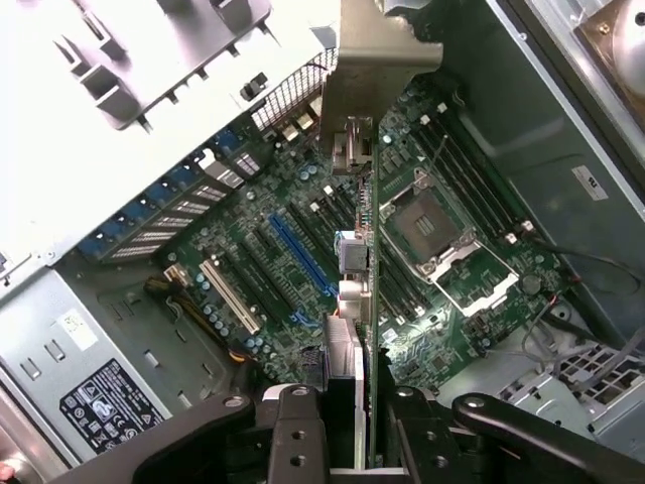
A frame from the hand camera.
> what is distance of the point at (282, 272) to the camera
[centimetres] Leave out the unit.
40.0
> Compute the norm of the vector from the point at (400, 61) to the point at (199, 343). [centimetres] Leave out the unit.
33.2
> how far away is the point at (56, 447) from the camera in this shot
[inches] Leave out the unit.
10.1
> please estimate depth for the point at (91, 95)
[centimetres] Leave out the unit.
37.0
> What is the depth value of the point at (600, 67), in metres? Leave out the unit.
0.421
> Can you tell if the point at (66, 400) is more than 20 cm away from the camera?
yes
